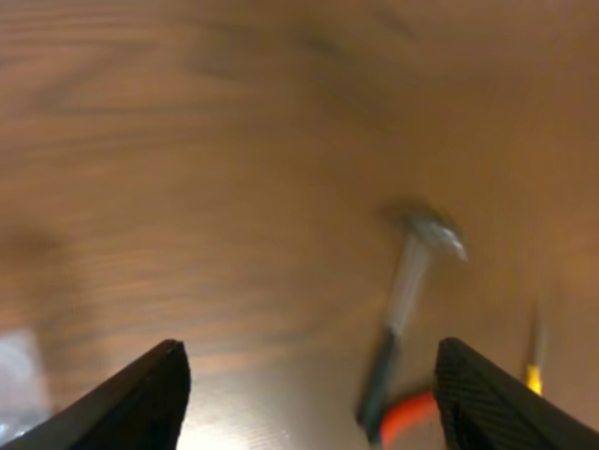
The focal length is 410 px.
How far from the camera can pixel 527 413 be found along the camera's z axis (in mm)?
60

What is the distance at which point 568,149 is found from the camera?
0.383m

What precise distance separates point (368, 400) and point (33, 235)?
1.009ft

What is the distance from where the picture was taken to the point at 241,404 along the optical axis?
332 mm

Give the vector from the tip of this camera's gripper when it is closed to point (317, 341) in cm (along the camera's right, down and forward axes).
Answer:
(1.4, 6.4, 24.8)

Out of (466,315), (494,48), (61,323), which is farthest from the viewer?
(494,48)

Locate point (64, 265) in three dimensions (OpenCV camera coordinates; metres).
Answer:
(-0.189, 0.033, 0.327)

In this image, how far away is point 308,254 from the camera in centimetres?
34.8

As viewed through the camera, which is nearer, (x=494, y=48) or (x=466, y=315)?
(x=466, y=315)

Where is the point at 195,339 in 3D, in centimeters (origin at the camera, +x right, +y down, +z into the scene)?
(-8.5, 9.4, 33.3)

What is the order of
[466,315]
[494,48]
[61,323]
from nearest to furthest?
[61,323] < [466,315] < [494,48]

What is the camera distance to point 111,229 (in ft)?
1.092

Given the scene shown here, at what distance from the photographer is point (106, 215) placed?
1.093ft

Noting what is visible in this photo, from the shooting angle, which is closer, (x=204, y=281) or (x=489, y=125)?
(x=204, y=281)

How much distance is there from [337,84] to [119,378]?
0.337 m

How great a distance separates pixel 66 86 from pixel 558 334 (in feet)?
1.587

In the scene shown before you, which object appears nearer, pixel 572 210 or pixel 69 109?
pixel 69 109

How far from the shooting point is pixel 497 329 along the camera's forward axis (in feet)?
1.181

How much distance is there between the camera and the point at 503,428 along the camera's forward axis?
66 millimetres

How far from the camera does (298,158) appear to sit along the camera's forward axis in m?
0.354

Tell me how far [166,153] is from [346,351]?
0.744ft

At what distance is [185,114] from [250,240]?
121mm

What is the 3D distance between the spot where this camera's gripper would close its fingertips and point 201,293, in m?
0.256

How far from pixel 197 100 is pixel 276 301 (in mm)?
185

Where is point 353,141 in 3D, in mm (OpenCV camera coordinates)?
(49, -74, 361)

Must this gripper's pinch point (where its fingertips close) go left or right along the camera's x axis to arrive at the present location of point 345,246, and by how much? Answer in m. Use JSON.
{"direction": "right", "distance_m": 0.039}

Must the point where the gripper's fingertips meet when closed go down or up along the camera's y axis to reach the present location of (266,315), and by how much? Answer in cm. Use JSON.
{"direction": "down", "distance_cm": 4.1}
